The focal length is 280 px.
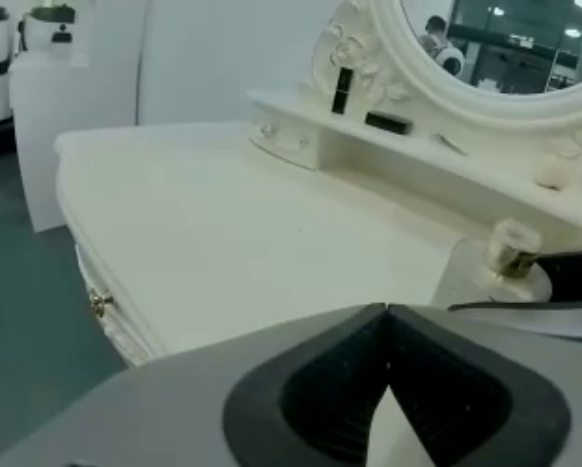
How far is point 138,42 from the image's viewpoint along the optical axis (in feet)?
3.835

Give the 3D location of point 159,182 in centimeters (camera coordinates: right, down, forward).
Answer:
(-16.3, -5.7, 35.2)

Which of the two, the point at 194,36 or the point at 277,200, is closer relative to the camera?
the point at 277,200

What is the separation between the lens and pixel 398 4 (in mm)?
329

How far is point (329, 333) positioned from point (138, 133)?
51.5 centimetres

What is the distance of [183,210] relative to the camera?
308 mm

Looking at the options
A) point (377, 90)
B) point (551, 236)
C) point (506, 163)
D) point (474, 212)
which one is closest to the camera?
point (551, 236)

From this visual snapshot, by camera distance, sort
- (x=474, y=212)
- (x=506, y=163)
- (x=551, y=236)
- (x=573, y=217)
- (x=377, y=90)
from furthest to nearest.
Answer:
(x=377, y=90)
(x=474, y=212)
(x=506, y=163)
(x=551, y=236)
(x=573, y=217)

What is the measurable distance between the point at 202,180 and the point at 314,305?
9.04 inches

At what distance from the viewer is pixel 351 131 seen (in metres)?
0.342

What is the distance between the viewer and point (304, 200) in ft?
1.163

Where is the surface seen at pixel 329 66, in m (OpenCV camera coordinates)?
(0.054, -0.294, 0.444)

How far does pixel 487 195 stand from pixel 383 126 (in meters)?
0.179

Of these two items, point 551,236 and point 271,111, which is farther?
point 271,111

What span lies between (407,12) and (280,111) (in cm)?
27.8

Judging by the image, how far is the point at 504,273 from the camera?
0.415 feet

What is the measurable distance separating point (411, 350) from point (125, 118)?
1667mm

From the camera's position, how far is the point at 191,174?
37.9 centimetres

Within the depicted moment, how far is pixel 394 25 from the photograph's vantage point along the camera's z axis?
13.38 inches

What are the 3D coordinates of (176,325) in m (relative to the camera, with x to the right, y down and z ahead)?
(-0.077, 0.061, 0.195)

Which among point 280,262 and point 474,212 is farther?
point 474,212

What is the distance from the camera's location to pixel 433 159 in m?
0.284

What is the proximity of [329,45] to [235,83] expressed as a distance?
412mm
